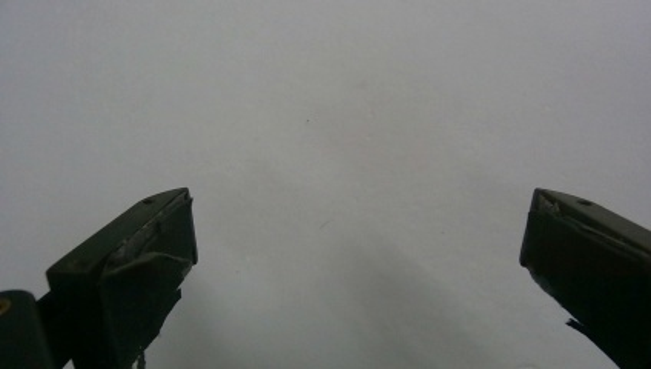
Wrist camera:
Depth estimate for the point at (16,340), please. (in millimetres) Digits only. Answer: 49
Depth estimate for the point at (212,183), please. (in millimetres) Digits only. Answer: 164
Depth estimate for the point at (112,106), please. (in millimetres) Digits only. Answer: 185
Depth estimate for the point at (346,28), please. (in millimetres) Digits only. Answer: 205
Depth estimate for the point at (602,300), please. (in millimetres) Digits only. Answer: 66
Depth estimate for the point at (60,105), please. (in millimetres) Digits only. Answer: 186
